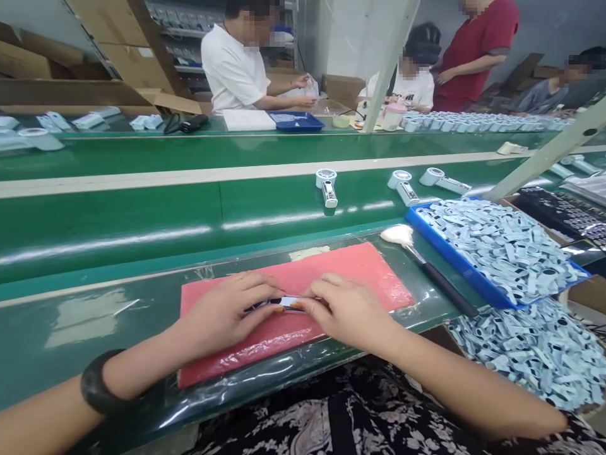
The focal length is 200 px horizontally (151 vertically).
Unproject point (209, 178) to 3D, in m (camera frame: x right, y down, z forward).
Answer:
(-0.251, -0.179, 0.596)

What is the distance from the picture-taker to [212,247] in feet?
1.399

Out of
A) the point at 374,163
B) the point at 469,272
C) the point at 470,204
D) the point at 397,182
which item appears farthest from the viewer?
the point at 374,163

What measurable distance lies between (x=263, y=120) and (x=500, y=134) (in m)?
1.465

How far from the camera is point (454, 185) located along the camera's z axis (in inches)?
22.39

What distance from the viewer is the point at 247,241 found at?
17.17 inches

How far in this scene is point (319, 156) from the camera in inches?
49.95

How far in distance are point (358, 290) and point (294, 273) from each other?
5.61 inches

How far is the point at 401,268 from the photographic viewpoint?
38.4 cm

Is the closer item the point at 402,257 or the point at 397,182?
the point at 402,257

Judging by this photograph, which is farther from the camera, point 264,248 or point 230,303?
point 264,248

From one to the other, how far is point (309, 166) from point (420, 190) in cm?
40.9

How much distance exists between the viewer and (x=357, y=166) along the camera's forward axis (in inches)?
25.04

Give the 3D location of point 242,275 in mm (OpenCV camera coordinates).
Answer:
(-79, 86, 285)

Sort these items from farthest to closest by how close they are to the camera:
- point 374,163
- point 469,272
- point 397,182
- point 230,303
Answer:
point 374,163
point 397,182
point 469,272
point 230,303

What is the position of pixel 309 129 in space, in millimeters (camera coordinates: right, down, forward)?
(34, -593, 924)

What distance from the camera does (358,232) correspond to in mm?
452

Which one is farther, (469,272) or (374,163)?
(374,163)

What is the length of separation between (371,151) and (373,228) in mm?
940

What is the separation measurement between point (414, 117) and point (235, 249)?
1.281 meters

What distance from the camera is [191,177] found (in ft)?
1.950

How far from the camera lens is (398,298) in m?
0.330

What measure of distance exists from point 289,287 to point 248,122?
0.926 m
